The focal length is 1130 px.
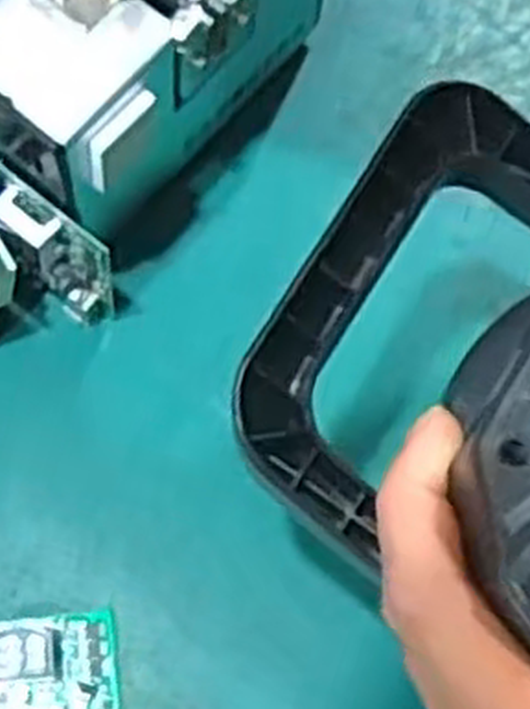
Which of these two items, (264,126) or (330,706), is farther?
(264,126)

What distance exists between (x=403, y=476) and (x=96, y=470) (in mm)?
134

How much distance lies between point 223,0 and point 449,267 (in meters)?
0.114

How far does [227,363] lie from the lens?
0.376 meters

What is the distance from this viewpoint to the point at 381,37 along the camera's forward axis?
0.431m

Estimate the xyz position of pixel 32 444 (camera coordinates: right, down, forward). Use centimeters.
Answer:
(-7.6, 2.9, 36.5)

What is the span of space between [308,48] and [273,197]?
61 mm

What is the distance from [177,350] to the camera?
37.8 centimetres

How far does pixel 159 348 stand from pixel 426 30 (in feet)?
0.510

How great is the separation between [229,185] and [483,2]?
0.116m

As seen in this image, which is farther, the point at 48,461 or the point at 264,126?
the point at 264,126

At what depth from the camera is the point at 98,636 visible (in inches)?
13.52

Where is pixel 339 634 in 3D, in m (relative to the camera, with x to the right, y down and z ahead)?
(0.024, 0.088, 0.352)

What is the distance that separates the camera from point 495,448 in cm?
23.7

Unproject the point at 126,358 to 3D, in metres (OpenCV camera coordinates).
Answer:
(-0.046, 0.002, 0.377)

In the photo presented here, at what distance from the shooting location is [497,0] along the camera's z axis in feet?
1.436

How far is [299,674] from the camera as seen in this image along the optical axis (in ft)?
1.137

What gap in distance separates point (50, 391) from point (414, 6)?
0.640 ft

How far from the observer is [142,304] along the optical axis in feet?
1.267

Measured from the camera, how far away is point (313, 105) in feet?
1.378
